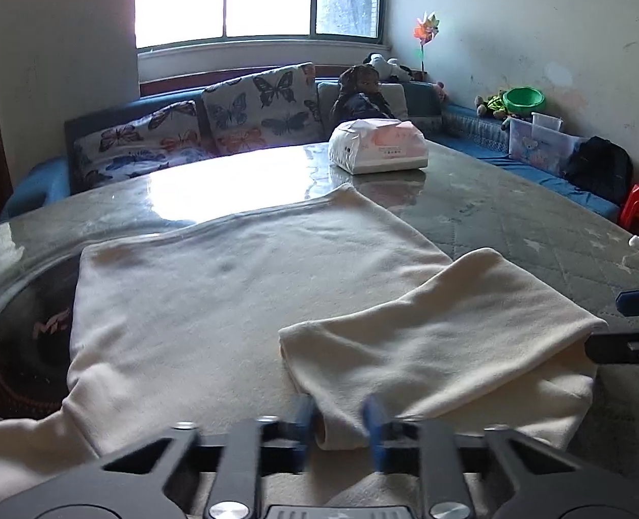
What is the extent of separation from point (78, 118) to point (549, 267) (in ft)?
6.440

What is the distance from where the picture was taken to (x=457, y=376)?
17.2cm

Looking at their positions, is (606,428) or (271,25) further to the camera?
(271,25)

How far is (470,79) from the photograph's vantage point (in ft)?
7.680

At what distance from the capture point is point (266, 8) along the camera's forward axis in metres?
2.441

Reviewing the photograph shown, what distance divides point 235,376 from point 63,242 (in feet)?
1.004

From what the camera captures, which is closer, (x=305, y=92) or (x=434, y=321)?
(x=434, y=321)

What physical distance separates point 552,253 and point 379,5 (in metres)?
3.381

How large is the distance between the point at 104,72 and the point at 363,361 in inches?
80.67

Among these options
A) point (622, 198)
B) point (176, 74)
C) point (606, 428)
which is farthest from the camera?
point (176, 74)

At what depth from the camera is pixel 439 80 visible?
101.70 inches

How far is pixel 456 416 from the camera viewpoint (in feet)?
0.514

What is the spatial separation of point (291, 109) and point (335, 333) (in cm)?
189.6

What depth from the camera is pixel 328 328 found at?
0.631 ft

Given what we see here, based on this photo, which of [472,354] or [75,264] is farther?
[75,264]

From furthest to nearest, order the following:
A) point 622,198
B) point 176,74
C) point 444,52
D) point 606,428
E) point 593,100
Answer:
1. point 444,52
2. point 176,74
3. point 593,100
4. point 622,198
5. point 606,428

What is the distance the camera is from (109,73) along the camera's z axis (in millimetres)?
1564

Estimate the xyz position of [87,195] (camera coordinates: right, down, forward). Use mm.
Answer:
(-348, -107, 490)

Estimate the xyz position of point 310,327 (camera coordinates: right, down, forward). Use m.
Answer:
(-0.005, 0.034, 0.190)

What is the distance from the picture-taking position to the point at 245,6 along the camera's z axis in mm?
2358

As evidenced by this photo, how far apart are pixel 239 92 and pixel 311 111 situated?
40.2 centimetres

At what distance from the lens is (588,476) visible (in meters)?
0.053

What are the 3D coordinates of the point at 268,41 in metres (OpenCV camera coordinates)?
(-0.388, -1.629, 2.463)
